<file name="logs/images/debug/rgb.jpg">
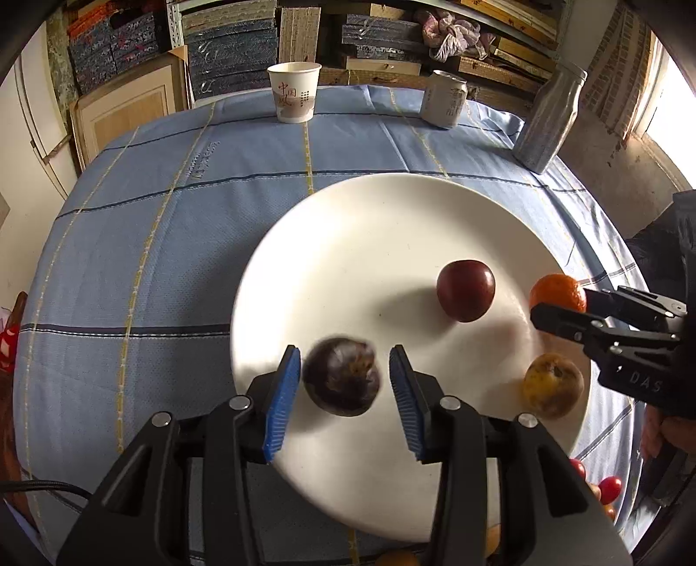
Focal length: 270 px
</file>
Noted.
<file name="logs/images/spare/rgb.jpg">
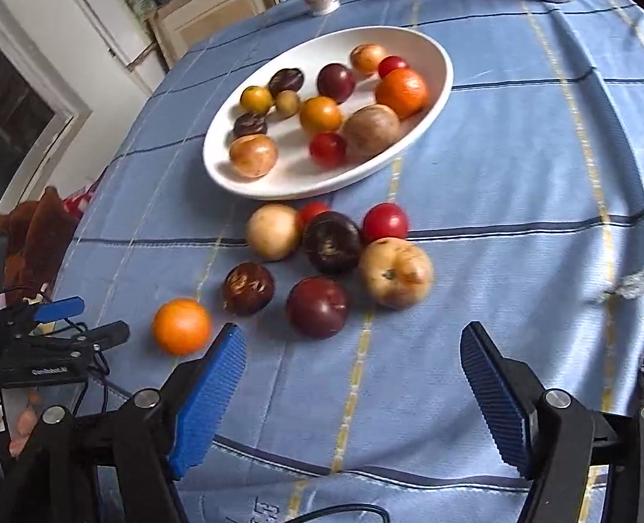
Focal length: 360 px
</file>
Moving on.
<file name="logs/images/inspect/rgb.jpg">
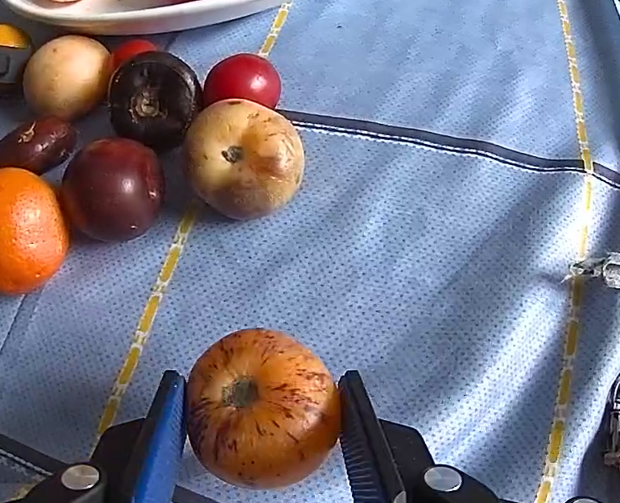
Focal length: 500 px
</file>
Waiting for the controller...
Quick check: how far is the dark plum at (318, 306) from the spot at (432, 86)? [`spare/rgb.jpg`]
Estimated: 214 mm.
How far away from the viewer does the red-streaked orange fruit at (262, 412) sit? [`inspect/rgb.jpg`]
Depth: 104 mm.
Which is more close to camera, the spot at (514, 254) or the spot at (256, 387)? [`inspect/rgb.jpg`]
Looks like the spot at (256, 387).
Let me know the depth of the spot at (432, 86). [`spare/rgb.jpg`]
Approximately 272 mm.
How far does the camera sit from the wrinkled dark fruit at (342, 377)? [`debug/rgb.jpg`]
117 mm.
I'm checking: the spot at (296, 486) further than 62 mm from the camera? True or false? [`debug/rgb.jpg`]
true
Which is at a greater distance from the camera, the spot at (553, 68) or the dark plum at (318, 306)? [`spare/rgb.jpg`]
I'd go with the spot at (553, 68).
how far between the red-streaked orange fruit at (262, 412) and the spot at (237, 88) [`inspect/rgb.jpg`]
Around 129 mm, point to point.
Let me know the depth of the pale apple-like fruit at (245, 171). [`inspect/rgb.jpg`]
That's 166 mm.
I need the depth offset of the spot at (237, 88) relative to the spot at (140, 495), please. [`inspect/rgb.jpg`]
About 113 mm.
